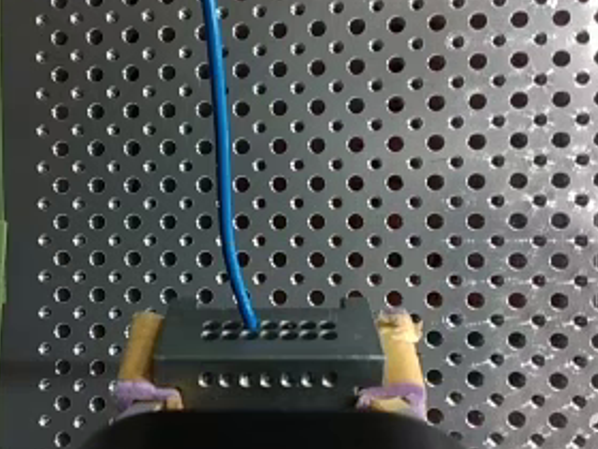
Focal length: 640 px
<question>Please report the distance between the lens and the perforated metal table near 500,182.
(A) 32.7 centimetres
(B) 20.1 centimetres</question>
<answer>(A) 32.7 centimetres</answer>
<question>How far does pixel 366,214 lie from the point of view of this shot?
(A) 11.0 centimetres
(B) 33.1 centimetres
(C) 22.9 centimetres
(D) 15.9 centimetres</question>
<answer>(B) 33.1 centimetres</answer>
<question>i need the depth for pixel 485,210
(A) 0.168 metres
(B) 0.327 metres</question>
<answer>(B) 0.327 metres</answer>
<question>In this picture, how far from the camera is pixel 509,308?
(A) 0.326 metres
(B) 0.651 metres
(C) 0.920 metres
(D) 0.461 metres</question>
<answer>(A) 0.326 metres</answer>
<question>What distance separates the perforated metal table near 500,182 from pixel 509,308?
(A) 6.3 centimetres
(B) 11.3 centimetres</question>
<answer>(A) 6.3 centimetres</answer>
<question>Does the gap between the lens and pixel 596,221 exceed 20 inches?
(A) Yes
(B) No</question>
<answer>(B) No</answer>
